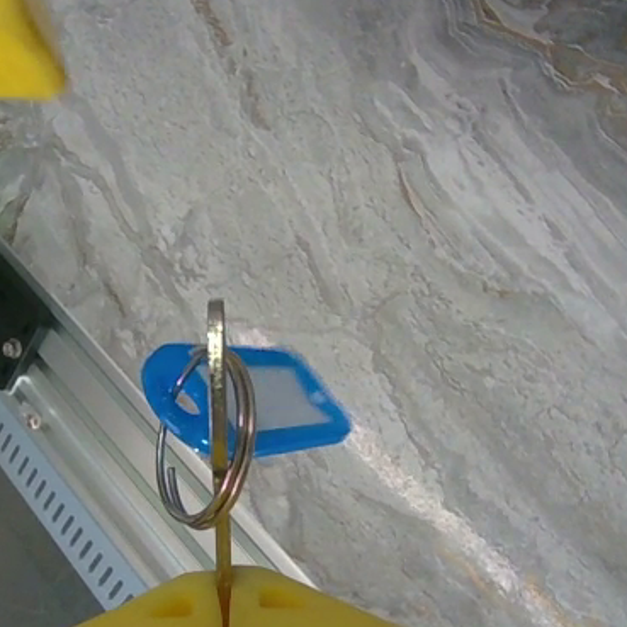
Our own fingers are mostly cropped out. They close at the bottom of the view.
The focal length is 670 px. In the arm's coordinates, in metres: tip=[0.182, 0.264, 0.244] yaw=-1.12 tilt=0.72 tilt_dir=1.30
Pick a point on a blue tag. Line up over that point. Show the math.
Blue tag: at (299, 415)
Going straight down, the gripper lands at: (515, 435)
Gap right in the image ≈ 0.000 m
Gap up in the image ≈ 0.025 m
Image right, in the arm's axes = (cos(yaw), sin(yaw)) = (cos(-1.12), sin(-1.12)) = (0.436, -0.900)
Image up, in the arm's axes = (-sin(yaw), cos(yaw)) = (0.900, 0.436)
Move = gap right · image right + gap up · image up = 0.000 · (0.436, -0.900) + 0.025 · (0.900, 0.436) = (0.023, 0.011) m
New position = tip + move = (0.182, 0.264) + (0.023, 0.011) = (0.205, 0.275) m
Distance to move = √(0.023² + 0.011²) = 0.025 m
Already lined up (within 0.02 m)? 0.025 ≥ 0.02, so no
